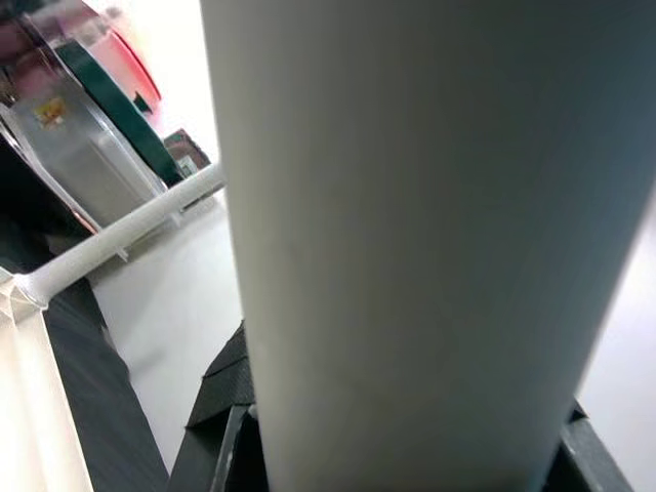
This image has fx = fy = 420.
depth from camera for the spot at pixel (358, 423) From the viewpoint of this photo, the spot at pixel (358, 423) is 2.2 inches away.
From the viewpoint of this shot, is the spot at pixel (137, 396) under 20 inches away? (Y/N) N
Estimate how far from the lens the spot at pixel (342, 467) is. From where the picture was taken, the spot at pixel (342, 467) is about 2.4 inches away.
Give me the depth of the spot at pixel (234, 54). From the look of it, the spot at pixel (234, 54) is 1.9 inches from the camera.
